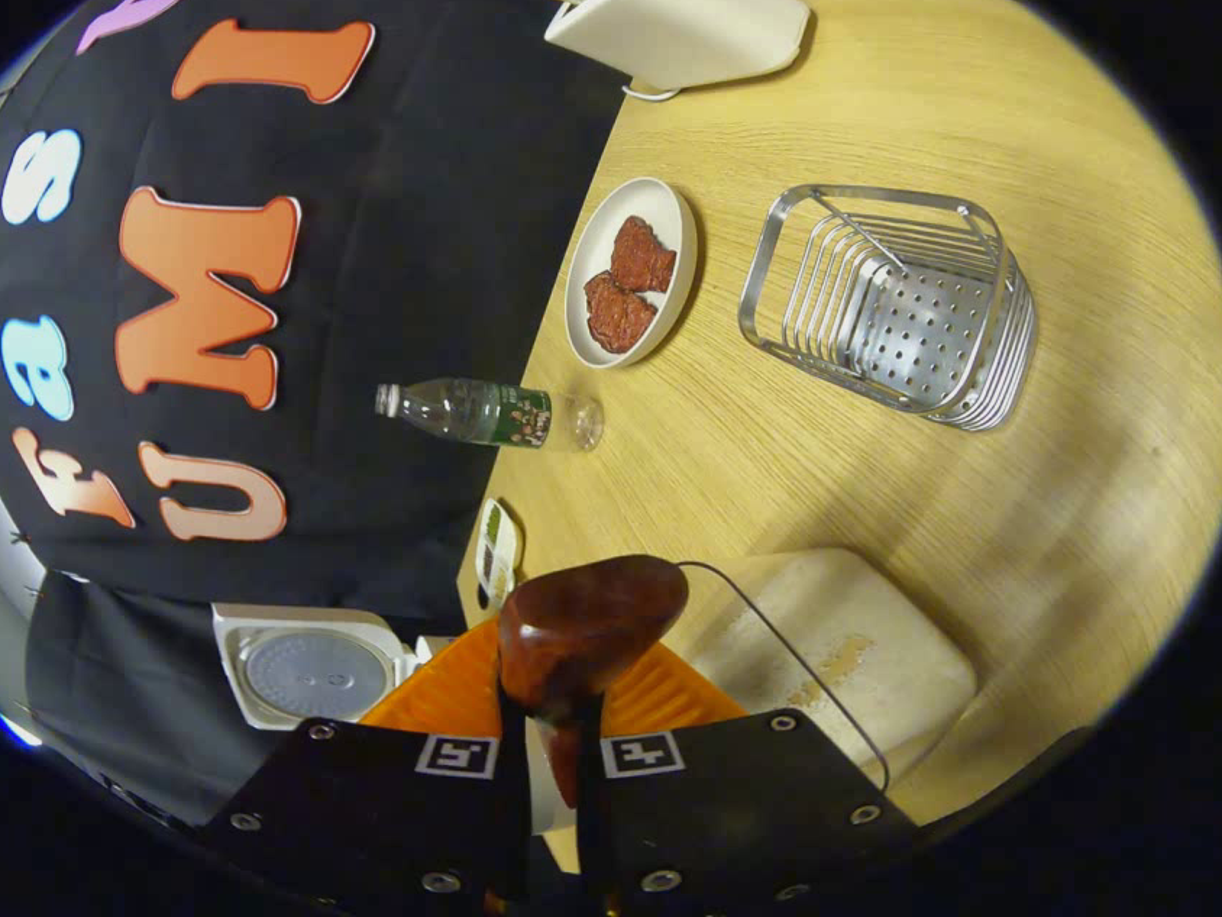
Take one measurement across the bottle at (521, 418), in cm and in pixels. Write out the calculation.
Actual span ~ 21.1 cm
Opposite edges: (377, 396), (600, 430)
Span in the image = sqrt((600 - 377)**2 + (430 - 396)**2) = 226 px
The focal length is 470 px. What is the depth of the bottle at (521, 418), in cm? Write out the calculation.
Distance from the camera = focal length * actual span / span in the image = 470 * 21.1 / 226 = 43.9 cm
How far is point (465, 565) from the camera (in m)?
0.887
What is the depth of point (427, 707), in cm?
7.9
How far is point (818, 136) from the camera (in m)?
0.224
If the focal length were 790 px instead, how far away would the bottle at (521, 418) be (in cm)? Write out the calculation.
Distance from the camera = focal length * actual span / span in the image = 790 * 21.1 / 226 = 73.8 cm
